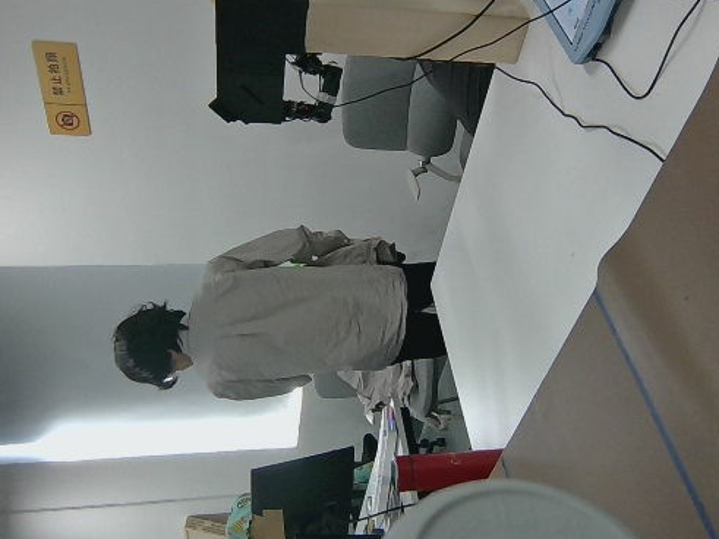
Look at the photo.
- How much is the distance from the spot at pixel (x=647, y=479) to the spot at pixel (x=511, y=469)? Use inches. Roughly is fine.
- 14 in
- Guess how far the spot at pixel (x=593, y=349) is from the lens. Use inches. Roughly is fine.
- 31 in
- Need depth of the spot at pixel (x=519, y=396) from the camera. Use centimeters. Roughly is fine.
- 126 cm
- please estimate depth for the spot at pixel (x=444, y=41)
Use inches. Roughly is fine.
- 47 in
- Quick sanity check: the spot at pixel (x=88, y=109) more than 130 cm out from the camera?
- yes
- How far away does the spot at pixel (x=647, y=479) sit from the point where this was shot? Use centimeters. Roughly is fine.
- 69 cm
